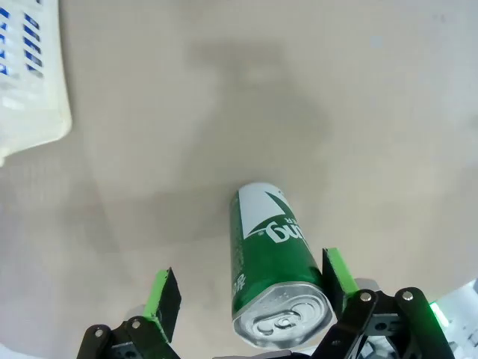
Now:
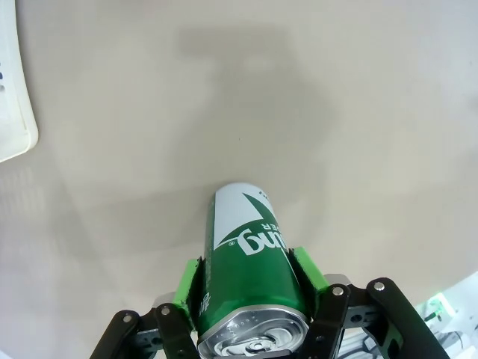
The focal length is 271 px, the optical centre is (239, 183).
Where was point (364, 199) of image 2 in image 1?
[369, 204]
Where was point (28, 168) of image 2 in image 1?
[57, 157]
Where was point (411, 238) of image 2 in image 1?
[410, 244]
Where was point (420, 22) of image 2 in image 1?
[426, 47]
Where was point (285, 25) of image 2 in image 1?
[310, 44]
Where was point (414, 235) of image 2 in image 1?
[413, 240]
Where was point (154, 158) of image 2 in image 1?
[185, 155]
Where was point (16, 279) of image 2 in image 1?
[27, 267]
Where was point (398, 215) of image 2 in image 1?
[399, 221]
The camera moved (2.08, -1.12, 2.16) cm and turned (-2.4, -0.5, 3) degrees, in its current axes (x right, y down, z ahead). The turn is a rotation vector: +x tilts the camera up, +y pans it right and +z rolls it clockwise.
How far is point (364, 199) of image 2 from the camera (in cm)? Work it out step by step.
Same point in image 1: (369, 204)
Lens distortion: too large to triangulate
Depth by eye ≈ 24.0 cm
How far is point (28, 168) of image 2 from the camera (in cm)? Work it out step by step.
Same point in image 1: (57, 157)
Lens distortion: too large to triangulate
Depth by eye ≈ 19.5 cm
